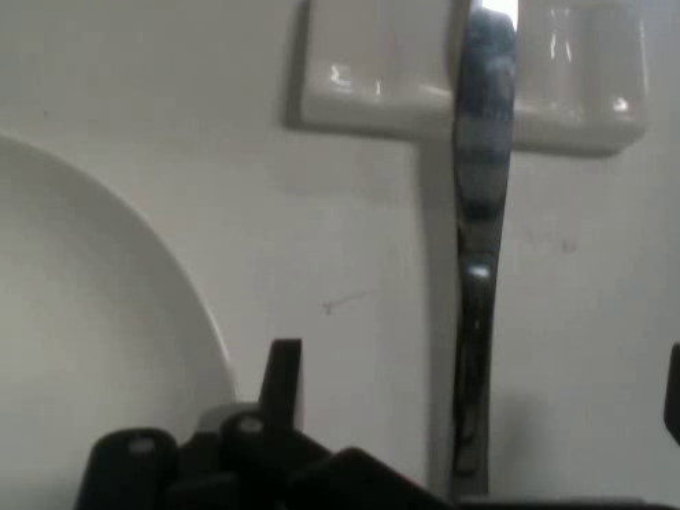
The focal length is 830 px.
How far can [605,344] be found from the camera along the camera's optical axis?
259 millimetres

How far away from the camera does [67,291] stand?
235 mm

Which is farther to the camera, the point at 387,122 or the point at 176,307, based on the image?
the point at 387,122

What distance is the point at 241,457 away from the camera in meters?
0.125

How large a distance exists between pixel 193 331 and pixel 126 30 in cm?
10.1

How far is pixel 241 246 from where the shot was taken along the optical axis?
0.826ft

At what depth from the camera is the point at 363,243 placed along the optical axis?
10.06 inches

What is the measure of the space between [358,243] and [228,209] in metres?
0.041

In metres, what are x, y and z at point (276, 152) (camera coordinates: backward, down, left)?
(-0.257, -0.032, 0.020)

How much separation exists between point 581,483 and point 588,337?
0.142ft

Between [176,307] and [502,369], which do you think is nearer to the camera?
[176,307]

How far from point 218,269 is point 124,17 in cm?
8.6

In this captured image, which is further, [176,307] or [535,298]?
[535,298]

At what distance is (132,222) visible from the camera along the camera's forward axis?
227mm

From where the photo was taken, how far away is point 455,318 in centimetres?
25.3

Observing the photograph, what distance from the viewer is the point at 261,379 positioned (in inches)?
9.70

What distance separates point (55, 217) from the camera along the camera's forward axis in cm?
23.2

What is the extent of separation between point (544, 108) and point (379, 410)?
104mm

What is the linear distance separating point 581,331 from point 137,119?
0.152 meters

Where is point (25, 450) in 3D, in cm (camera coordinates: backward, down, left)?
(-22.8, 5.3, 8.5)

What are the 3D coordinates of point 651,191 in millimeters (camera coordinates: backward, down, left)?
(-268, -21, -100)
